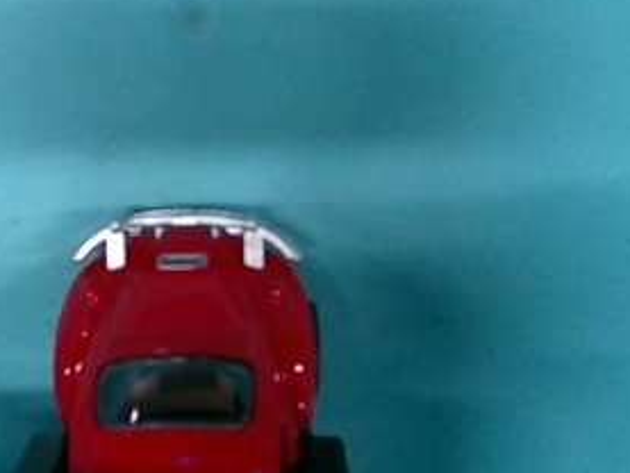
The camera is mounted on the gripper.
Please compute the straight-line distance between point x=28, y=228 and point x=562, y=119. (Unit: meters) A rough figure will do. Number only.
0.10
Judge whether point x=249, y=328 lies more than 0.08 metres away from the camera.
yes
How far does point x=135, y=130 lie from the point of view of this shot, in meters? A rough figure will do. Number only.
0.16
